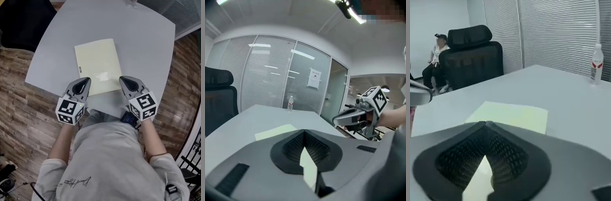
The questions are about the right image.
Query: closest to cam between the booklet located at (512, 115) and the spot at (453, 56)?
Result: booklet located at (512, 115)
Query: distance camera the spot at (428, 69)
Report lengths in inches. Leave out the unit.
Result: 69.8
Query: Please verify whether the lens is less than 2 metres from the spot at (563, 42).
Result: yes
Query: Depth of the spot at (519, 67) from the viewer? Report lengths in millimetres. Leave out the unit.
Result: 1894
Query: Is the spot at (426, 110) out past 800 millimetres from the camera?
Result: no
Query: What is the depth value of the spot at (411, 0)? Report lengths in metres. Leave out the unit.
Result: 1.513
